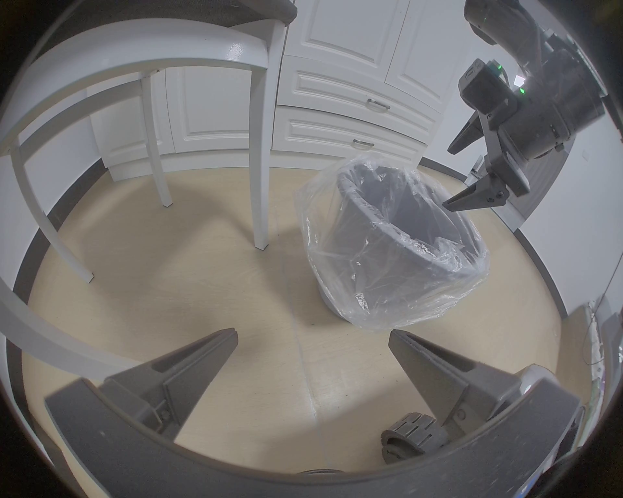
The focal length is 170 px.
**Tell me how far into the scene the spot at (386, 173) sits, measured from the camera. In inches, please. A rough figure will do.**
about 10 inches

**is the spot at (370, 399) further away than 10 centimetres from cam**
yes

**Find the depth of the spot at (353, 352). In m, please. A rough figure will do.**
about 0.28 metres

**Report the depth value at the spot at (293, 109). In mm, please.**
about 508 millimetres

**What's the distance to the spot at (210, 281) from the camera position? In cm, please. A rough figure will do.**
about 32 centimetres

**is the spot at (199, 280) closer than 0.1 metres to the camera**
no

